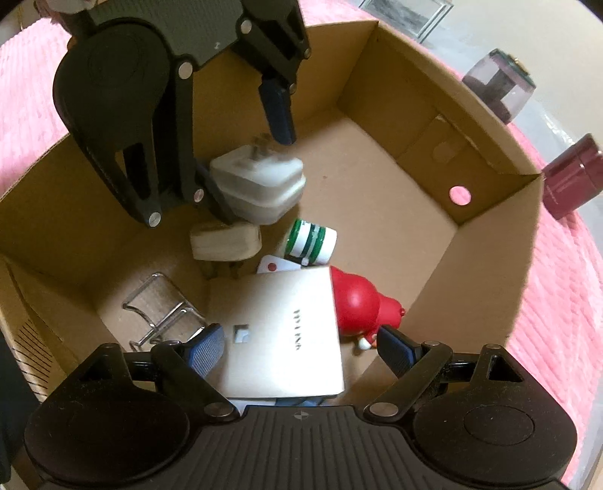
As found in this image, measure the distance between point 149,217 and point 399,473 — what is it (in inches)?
4.69

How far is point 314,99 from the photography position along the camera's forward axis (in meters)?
0.253

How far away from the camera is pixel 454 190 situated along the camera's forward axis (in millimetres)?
267

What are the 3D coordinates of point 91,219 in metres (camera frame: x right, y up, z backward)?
(-0.131, 0.025, -0.139)

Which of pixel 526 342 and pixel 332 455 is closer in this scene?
pixel 332 455

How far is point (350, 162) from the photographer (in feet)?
0.911

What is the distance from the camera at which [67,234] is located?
4.98 inches

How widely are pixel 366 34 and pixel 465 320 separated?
25.5 cm

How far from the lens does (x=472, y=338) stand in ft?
0.432

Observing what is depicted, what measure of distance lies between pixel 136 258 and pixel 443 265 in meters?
0.274

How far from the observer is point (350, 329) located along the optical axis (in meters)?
0.191

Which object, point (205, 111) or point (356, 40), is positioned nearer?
point (205, 111)

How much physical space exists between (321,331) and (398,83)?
0.236 m

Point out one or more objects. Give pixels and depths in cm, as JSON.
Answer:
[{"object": "adapter", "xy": [256, 189], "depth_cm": 16.9}, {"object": "beige plug", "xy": [226, 241], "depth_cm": 17.9}, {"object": "white TP-LINK panel", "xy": [283, 332], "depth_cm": 17.3}]

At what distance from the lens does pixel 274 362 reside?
0.542 feet

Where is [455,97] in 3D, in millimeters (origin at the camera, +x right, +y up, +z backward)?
(137, 144, -192)

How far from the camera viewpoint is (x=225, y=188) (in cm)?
17.4

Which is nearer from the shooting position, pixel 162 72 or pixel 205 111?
pixel 162 72
